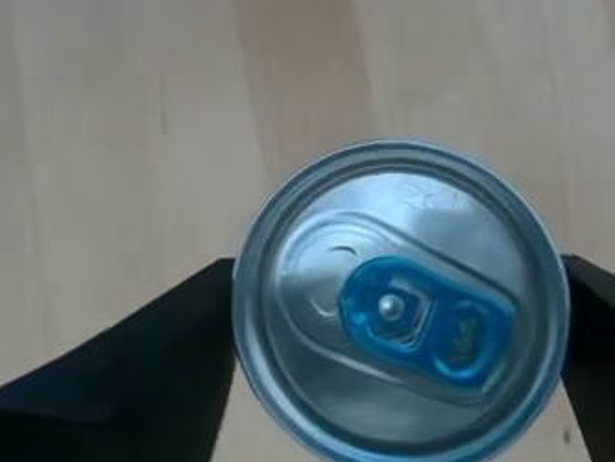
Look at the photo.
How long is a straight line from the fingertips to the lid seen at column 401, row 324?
Approx. 22 millimetres
